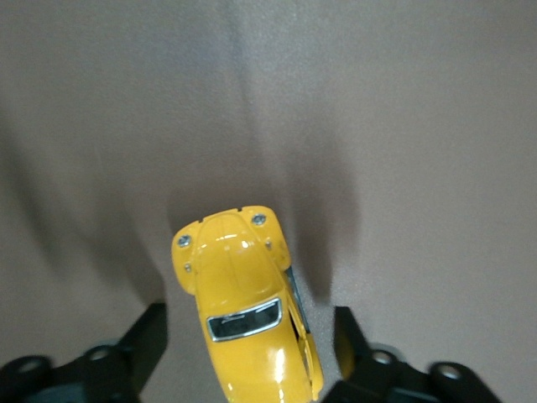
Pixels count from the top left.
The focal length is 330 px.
the car lateral position vs fingertips (centimetres; positive means right)	-0.5
wrist cam up-down from the gripper's centerline to the car (centimetres; positive means up)	4.7
lens-to-car distance (centimetres)	12.3
